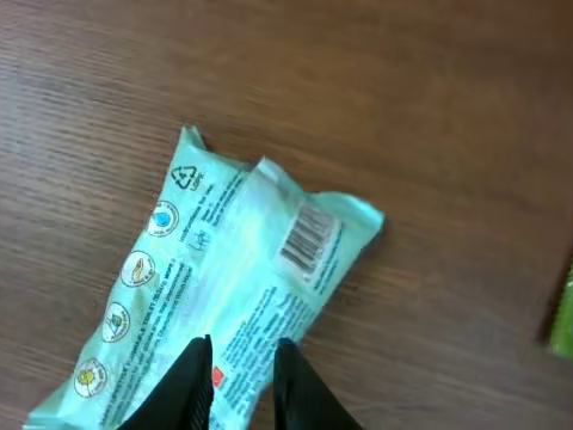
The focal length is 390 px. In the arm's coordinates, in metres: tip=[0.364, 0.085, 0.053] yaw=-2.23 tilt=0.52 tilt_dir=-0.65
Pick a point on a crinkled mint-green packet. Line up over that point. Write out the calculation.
Crinkled mint-green packet: at (222, 312)
Spot straight below the gripper: (243, 326)
Offset right in the picture ≈ -0.007 m
Offset up in the picture ≈ 0.004 m
Picture right, in the arm's axes = (cos(yaw), sin(yaw)) = (cos(-2.23), sin(-2.23)) = (-0.612, -0.790)
Picture up, in the arm's axes = (-sin(yaw), cos(yaw)) = (0.790, -0.612)
Move = offset right * picture right + offset up * picture up = -0.007 * (-0.612, -0.790) + 0.004 * (0.790, -0.612) = (0.007, 0.003) m
New position = tip + move = (0.364, 0.085) + (0.007, 0.003) = (0.371, 0.088) m
Distance to move = sqrt(0.007^2 + 0.003^2) = 0.008 m
Already lined up (within 0.02 m)? 0.008 < 0.02, so yes
